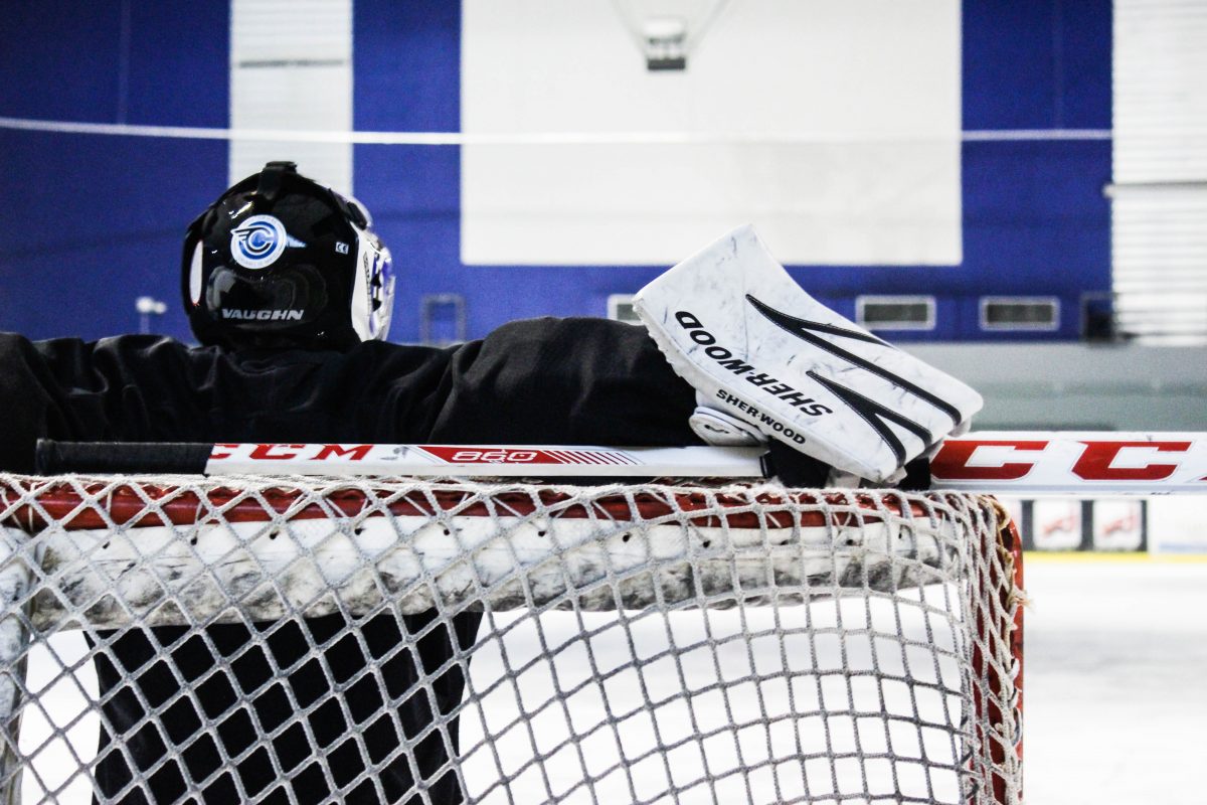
which is deeper the black goalie helmet at (x=286, y=266) or the white blocker pad at (x=798, y=361) Answer: black goalie helmet
For the log: distance between the black goalie helmet at (x=286, y=266) and the white blocker pad at (x=798, y=361)? I need it in meters. Digits only. Answer: 0.80
Determine whether the black goalie helmet at (x=286, y=266) is wider than 0.6 m. Answer: No.
Give the true size of the white blocker pad at (x=798, y=361) along its longest axis. I need it in meters. Digits only. Answer: 0.38
